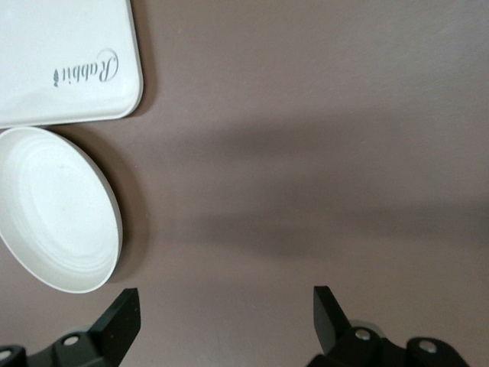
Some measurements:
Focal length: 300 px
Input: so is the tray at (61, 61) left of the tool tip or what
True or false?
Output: True
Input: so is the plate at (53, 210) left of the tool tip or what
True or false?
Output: True
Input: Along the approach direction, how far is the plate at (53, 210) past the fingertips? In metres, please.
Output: 0.199 metres more.
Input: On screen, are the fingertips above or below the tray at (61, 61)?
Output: The fingertips appear below the tray at (61, 61) in the shot.
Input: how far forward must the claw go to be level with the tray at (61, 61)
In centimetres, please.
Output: Roughly 14.5 centimetres.
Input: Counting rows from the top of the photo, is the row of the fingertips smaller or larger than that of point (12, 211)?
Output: The row number is larger for the fingertips.
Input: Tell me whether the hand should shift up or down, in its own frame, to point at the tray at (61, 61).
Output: Go up.
